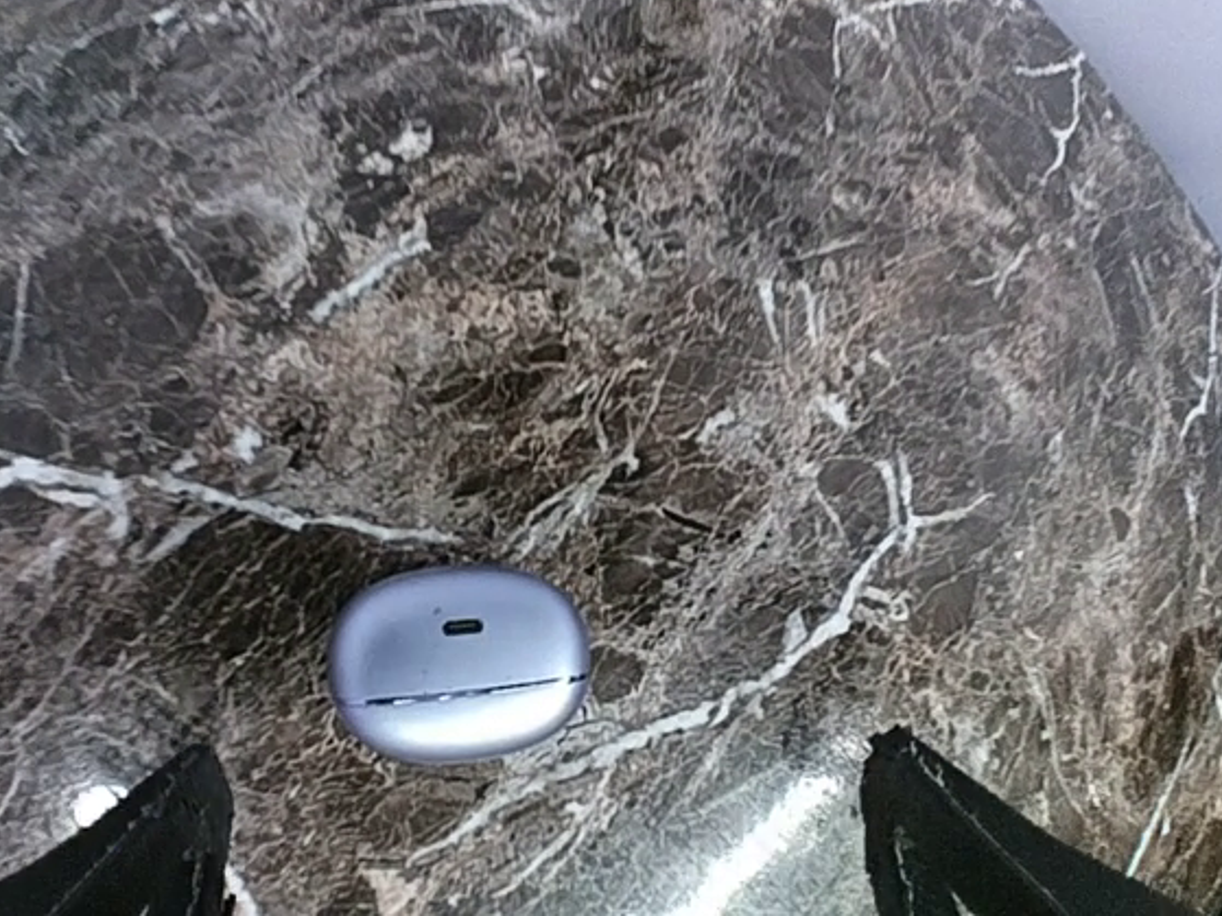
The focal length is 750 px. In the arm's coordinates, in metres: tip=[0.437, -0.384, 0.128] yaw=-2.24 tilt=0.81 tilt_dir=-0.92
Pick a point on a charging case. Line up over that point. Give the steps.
Charging case: pixel (455, 663)
Where the gripper would land: (470, 741)
Error right in the picture ≈ -0.004 m
Error up in the picture ≈ 0.018 m
Picture right, in the arm's axes = (cos(yaw), sin(yaw)) = (cos(-2.24), sin(-2.24)) = (-0.620, -0.784)
Picture up, in the arm's axes = (-sin(yaw), cos(yaw)) = (0.784, -0.620)
Move = error right · picture right + error up · picture up = -0.004 · (-0.620, -0.784) + 0.018 · (0.784, -0.620) = (0.017, -0.008) m
New position = tip + move = (0.437, -0.384) + (0.017, -0.008) = (0.454, -0.392) m
Distance to move = √(0.017² + (-0.008)²) = 0.019 m
Lined up already (within 0.02 m)? 0.019 < 0.02, so yes
